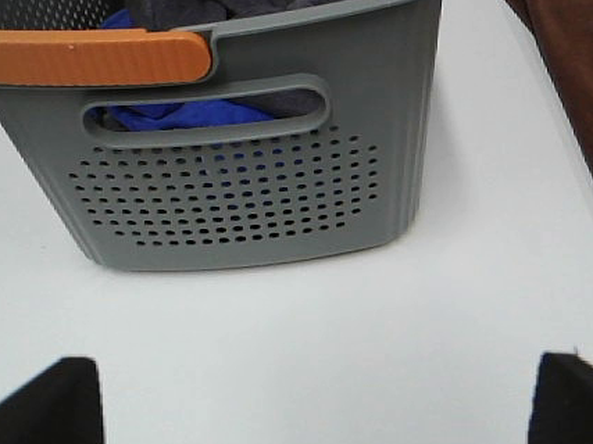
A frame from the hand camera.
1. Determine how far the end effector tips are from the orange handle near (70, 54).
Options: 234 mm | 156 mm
234 mm
